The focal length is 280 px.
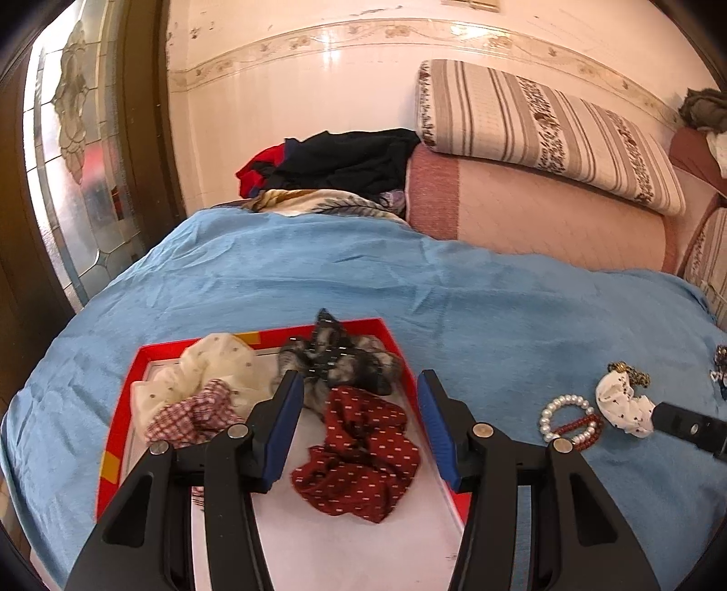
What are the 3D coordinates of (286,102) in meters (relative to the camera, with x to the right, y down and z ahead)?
(-0.242, -0.651, 0.704)

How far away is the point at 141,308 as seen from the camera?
33.8 centimetres

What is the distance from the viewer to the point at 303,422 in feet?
0.69

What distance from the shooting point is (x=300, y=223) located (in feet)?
1.69

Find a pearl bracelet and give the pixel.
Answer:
[556,416]

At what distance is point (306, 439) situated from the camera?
0.647 feet

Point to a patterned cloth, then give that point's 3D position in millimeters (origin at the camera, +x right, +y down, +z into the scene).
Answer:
[317, 202], at (-96, -220, 572)

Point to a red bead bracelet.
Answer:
(588, 430)

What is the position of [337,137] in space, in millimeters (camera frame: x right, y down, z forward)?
(-66, -445, 650)

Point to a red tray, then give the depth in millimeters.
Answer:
(152, 350), 234 millimeters

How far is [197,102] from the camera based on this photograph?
72.2cm

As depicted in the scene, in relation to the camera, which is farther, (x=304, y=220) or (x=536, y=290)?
(x=304, y=220)

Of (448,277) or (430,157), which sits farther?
(430,157)

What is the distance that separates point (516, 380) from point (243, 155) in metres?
1.04

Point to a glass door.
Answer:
(77, 181)

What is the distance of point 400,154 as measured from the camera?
23.68 inches

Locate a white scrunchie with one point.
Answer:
[624, 402]

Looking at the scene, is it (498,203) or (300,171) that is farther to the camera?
(300,171)

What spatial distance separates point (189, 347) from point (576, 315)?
487 millimetres

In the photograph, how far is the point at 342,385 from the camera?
18.9 cm

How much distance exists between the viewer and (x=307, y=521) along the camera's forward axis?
14.4 cm

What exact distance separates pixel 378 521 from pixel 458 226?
531 mm

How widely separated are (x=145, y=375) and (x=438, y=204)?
572 millimetres
